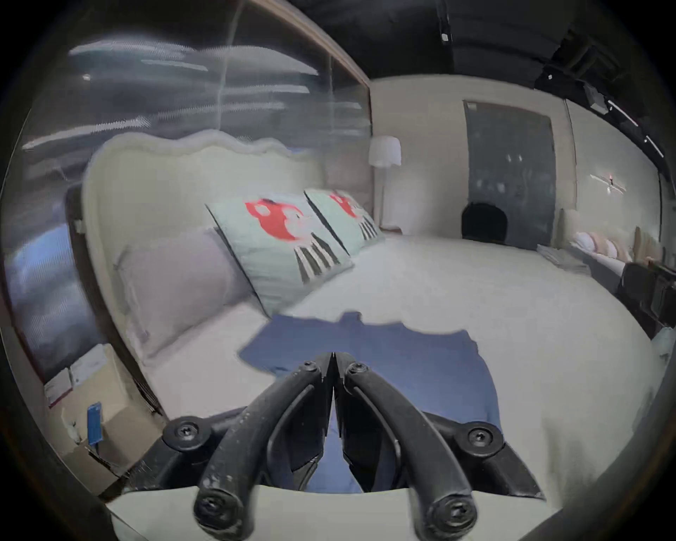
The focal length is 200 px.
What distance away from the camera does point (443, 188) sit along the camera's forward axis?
2.31 metres

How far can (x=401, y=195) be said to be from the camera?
8.462 feet

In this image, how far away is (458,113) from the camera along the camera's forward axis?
71.74 inches

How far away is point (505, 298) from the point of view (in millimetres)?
468

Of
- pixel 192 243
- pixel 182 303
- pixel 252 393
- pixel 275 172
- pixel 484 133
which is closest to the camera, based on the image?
pixel 252 393

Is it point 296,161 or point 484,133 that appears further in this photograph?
point 484,133

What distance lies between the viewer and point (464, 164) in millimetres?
2072

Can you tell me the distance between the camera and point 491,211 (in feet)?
4.93

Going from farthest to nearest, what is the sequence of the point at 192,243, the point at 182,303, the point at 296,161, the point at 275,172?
the point at 296,161 > the point at 275,172 > the point at 192,243 > the point at 182,303

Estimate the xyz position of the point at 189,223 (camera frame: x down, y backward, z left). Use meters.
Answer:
(-0.177, -0.615, 0.570)

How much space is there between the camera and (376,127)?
2397 millimetres

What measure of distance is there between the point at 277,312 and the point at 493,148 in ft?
10.15

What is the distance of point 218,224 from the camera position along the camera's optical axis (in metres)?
0.48

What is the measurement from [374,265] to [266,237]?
17.04 inches

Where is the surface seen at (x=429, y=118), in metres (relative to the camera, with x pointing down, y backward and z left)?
(-2.068, -2.039, -1.234)

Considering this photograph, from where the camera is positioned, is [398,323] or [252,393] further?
[398,323]

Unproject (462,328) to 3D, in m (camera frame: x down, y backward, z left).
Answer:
(0.130, -0.382, -0.276)

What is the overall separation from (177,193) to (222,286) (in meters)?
0.44

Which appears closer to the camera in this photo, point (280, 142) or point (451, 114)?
point (280, 142)

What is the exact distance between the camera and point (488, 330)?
35.8 centimetres

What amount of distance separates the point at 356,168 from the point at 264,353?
85.85 inches

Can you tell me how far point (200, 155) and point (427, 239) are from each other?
1301mm

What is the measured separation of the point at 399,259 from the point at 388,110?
2.69 meters
